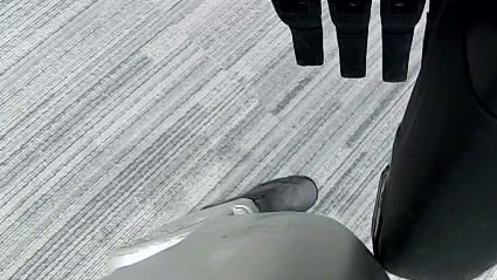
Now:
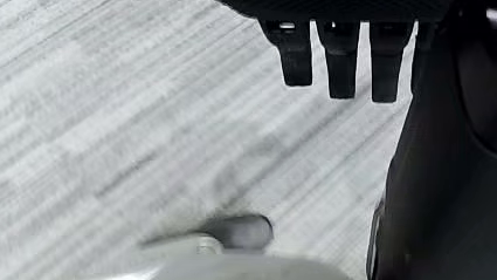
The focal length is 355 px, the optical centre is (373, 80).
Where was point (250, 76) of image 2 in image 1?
hidden
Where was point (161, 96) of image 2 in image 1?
hidden
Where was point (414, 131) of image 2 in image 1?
on the gripper
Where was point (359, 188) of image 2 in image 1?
hidden
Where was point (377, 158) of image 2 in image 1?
hidden
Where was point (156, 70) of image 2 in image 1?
hidden
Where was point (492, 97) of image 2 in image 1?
on the gripper
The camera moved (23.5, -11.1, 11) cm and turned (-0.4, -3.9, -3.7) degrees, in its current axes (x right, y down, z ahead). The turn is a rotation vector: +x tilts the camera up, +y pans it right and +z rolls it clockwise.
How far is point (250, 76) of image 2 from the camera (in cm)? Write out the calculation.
Match in image 1: hidden, so can't triangulate
Depth by eye ≈ 57.7 cm
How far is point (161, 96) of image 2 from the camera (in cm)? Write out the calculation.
Match in image 1: hidden, so can't triangulate
Depth by eye ≈ 53.6 cm
